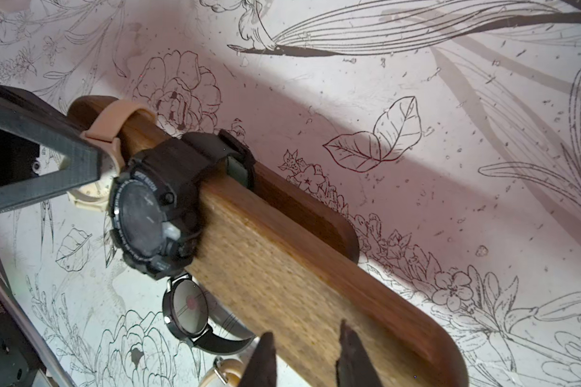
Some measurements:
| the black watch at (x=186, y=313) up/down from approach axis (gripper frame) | down 10.0 centimeters |
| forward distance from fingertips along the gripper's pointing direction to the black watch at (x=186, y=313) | 9.8 centimeters |
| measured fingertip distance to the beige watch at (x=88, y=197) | 14.5 centimeters |
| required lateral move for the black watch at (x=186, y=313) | left |
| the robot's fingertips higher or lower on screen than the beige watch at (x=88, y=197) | lower |
